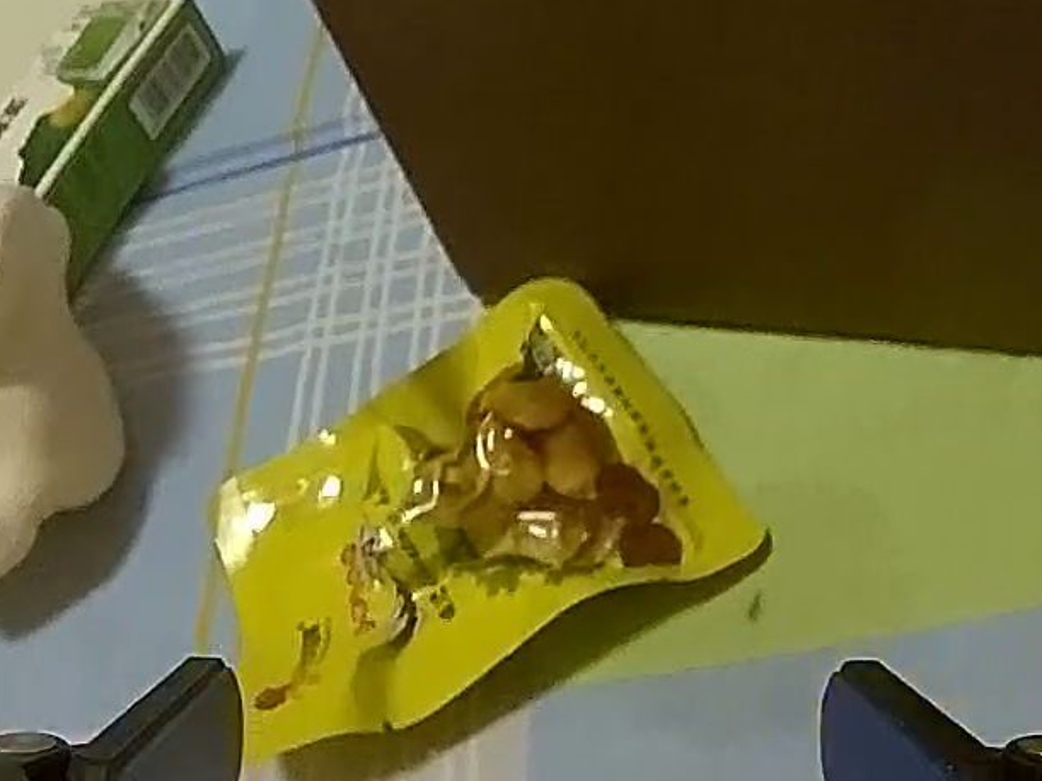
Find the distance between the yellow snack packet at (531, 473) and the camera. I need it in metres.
0.250
